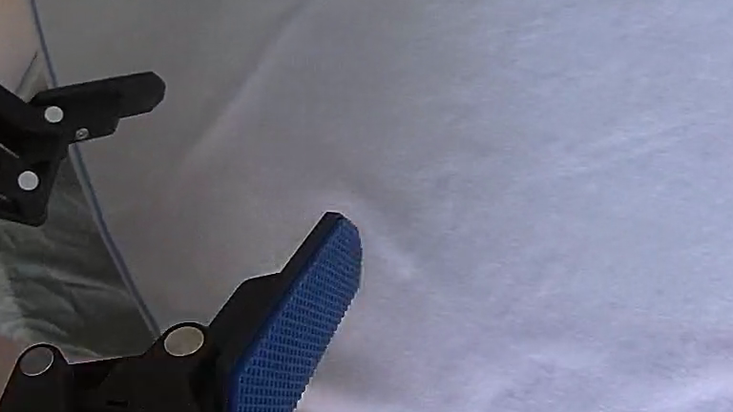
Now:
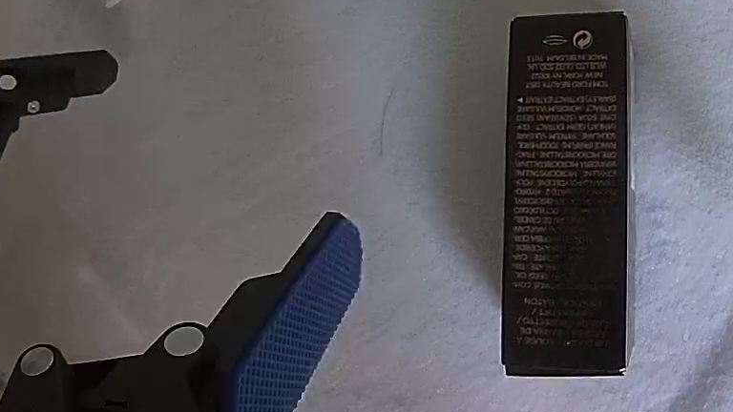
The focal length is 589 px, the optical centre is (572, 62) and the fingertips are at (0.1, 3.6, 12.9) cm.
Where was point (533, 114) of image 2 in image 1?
out of view
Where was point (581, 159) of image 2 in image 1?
out of view
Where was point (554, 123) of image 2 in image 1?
out of view
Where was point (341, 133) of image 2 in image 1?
[710, 117]
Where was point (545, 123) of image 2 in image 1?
out of view
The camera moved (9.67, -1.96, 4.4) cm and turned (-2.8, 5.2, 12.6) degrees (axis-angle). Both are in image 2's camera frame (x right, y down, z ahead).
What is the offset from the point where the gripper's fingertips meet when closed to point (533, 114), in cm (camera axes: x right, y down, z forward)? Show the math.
Match in image 1: out of view, so can't triangulate
Estimated depth: about 12.2 cm
Right of the camera = (x - centre x) * depth / focal length = (533 - 572) * 12.2 / 589 = -0.8 cm
Down from the camera = (y - centre y) * depth / focal length = (114 - 62) * 12.2 / 589 = 1.1 cm
From the fingertips = (right, down, depth) - fingertips = (-0.8, 1.1, 12.2) - (0.1, 3.6, 12.9) = (-0.9, -2.5, -0.7) cm
Is that point where the fingertips would close? no
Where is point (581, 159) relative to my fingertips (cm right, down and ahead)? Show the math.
Match in image 1: out of view, so can't triangulate
Estimated depth: about 11.8 cm
Right of the camera = (x - centre x) * depth / focal length = (581 - 572) * 11.8 / 589 = 0.2 cm
Down from the camera = (y - centre y) * depth / focal length = (159 - 62) * 11.8 / 589 = 1.9 cm
From the fingertips = (right, down, depth) - fingertips = (0.2, 1.9, 11.8) - (0.1, 3.6, 12.9) = (0.1, -1.7, -1.1) cm
Is that point where the fingertips would close? no
